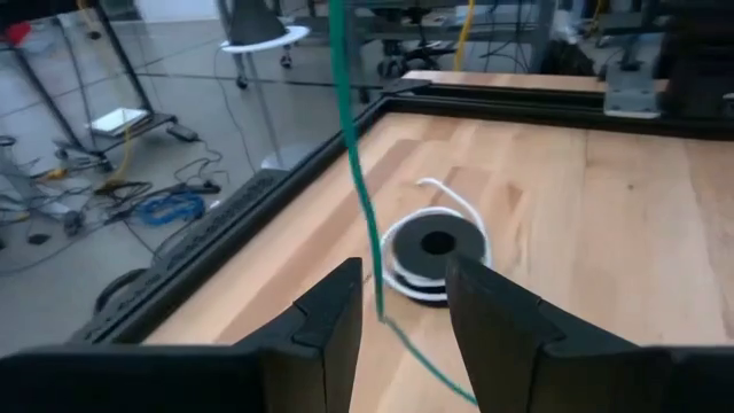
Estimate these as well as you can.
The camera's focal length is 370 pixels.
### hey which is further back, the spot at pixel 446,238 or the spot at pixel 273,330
the spot at pixel 446,238

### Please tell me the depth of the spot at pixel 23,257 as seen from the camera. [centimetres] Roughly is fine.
~164 cm

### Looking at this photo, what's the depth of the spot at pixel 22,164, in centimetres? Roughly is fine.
~238 cm

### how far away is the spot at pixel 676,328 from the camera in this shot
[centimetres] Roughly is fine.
~23 cm

